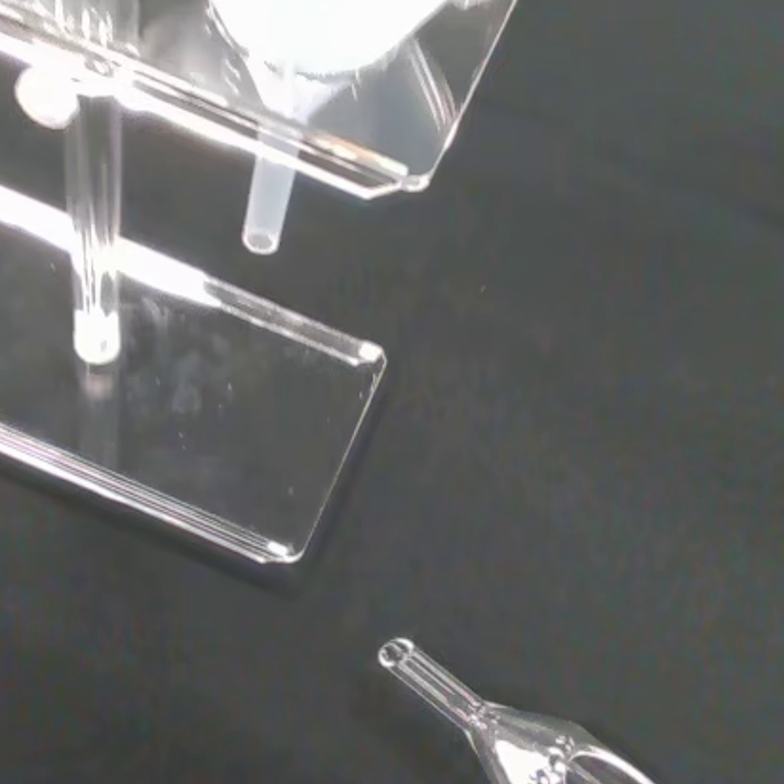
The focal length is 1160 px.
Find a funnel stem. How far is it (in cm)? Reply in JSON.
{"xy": [417, 670], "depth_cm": 38.4}
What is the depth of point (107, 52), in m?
0.260
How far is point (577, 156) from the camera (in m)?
0.529
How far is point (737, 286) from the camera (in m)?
0.502
